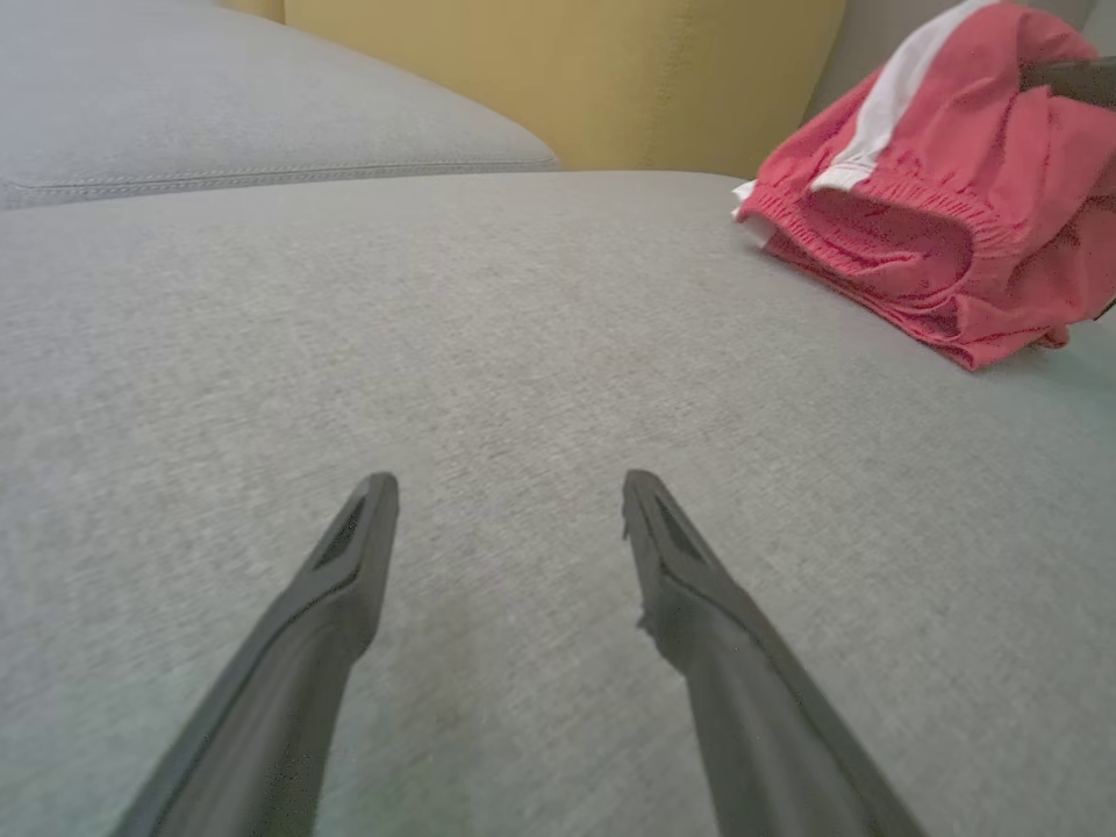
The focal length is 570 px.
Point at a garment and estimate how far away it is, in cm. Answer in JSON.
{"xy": [960, 221], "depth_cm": 23.0}
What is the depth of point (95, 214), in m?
0.228
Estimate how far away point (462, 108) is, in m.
0.640
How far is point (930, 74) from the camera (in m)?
0.253
